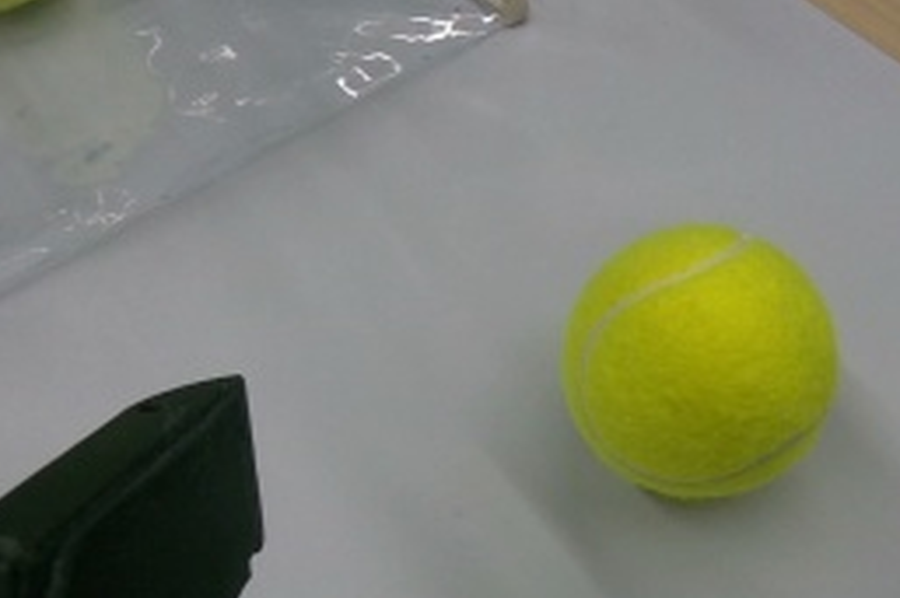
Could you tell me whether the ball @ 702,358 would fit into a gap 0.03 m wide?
no
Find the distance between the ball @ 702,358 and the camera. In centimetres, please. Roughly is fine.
16 cm
